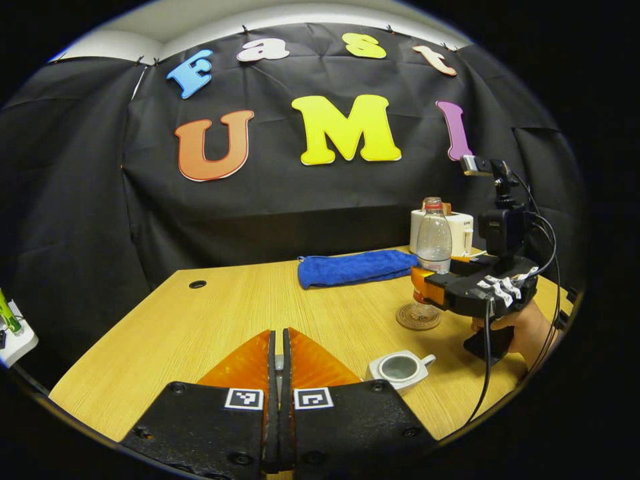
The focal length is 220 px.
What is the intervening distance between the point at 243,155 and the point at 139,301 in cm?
73.3

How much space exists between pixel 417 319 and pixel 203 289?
497 mm

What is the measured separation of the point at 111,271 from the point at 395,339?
0.84 metres

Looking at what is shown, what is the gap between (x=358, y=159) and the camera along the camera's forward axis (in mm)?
632

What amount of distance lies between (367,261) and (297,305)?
0.814 feet

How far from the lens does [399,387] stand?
150 mm

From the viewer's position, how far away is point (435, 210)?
0.29 metres

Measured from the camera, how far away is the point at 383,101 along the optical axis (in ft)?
1.90

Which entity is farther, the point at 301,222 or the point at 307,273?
the point at 301,222

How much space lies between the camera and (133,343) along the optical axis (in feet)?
0.73

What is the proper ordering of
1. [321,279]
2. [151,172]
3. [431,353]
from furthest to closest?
[151,172] → [321,279] → [431,353]

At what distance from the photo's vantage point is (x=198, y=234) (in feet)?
2.07

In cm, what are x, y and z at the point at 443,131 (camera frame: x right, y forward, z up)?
(48.8, 60.1, 44.9)

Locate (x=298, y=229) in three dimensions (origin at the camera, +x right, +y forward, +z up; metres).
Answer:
(-0.067, 0.660, 0.037)

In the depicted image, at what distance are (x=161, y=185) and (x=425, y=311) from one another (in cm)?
85.5

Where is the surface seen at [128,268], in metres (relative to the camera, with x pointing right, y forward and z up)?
(-0.681, 0.532, -0.119)

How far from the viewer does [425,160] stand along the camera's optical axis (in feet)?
2.07

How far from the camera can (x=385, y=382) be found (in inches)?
2.82

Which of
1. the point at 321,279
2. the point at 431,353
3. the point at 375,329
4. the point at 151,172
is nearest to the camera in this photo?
the point at 431,353

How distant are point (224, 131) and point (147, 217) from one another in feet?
1.49

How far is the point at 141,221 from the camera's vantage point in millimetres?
573

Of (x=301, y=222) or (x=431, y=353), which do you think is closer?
(x=431, y=353)

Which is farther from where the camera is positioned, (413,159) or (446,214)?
(413,159)
